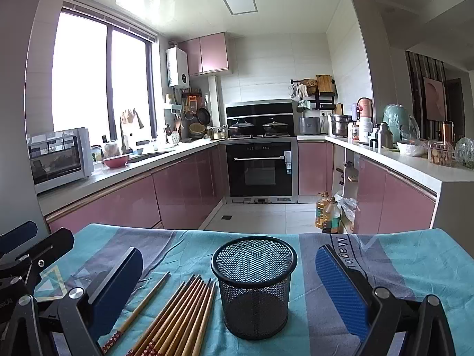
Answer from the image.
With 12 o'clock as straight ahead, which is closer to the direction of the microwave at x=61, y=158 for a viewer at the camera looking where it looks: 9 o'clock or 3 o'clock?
9 o'clock
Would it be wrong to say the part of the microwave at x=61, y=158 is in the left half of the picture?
no
